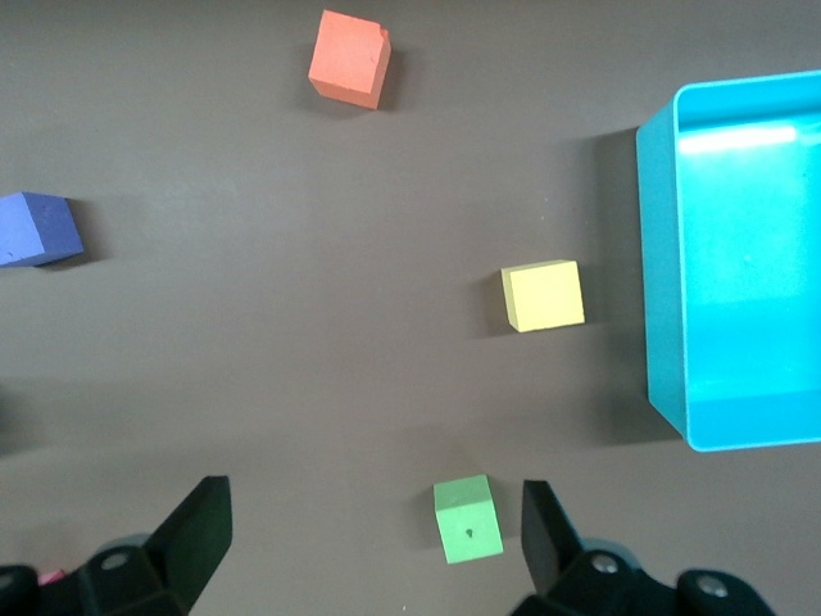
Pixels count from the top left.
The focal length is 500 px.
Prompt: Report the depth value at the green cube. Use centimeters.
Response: 50.5

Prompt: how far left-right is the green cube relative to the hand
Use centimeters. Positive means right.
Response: 6.7

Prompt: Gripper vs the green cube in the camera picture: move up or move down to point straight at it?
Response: down

